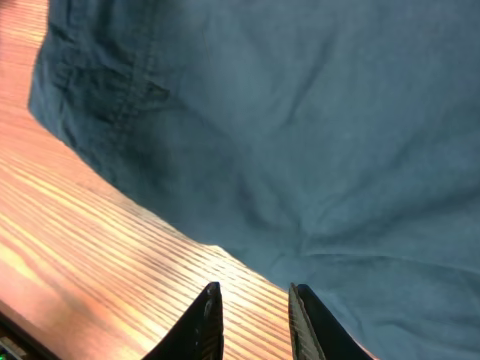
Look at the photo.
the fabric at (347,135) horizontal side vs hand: right
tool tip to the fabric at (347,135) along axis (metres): 0.121
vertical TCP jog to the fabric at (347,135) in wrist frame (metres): 0.013 up
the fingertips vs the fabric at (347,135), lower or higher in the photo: lower
